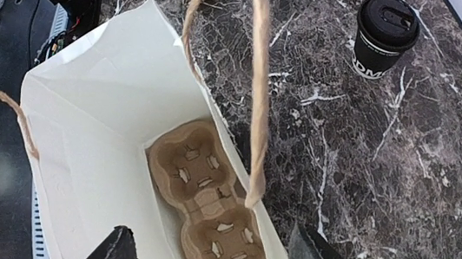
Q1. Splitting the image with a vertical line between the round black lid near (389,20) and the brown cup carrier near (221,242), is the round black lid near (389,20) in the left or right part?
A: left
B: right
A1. B: right

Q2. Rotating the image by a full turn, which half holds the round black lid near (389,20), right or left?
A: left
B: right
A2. B: right

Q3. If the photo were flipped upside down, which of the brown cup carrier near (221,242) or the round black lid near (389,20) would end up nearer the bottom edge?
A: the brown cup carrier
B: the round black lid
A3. B: the round black lid

